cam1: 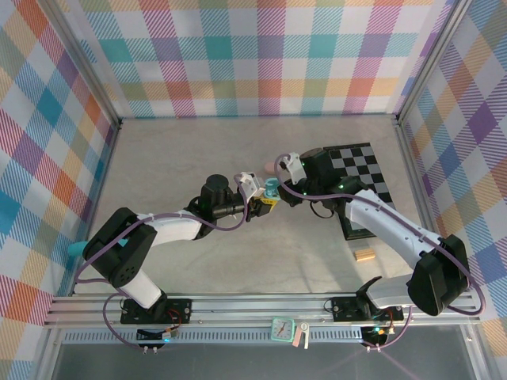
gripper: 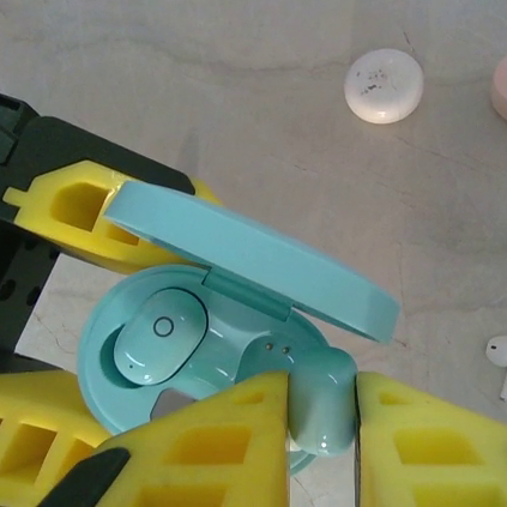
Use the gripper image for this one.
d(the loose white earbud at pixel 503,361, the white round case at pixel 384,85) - 0.17 m
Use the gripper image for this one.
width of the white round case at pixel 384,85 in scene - 0.05 m
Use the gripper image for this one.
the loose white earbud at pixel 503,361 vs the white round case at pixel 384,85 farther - the white round case
